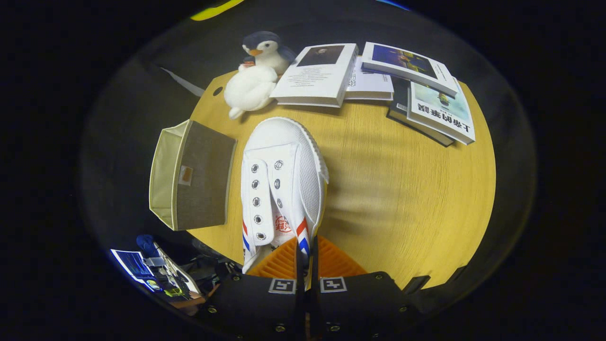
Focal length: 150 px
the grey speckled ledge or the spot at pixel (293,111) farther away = grey speckled ledge not found
wooden table pixel = (402,189)
range to the spot at pixel (417,85) (centimeters) = 20.3
the storage box depth (from camera) (centimeters) = 26.8
